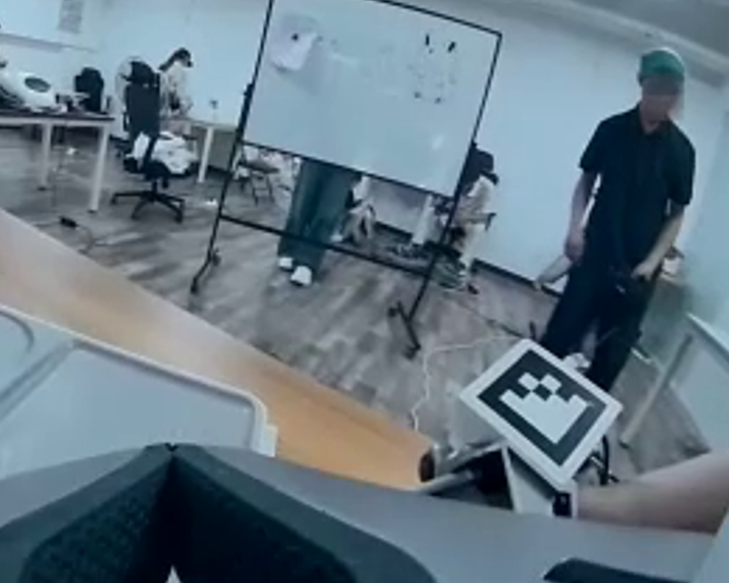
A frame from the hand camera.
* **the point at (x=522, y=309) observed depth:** 15 ft
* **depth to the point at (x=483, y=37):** 8 ft
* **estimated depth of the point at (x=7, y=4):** 12 ft
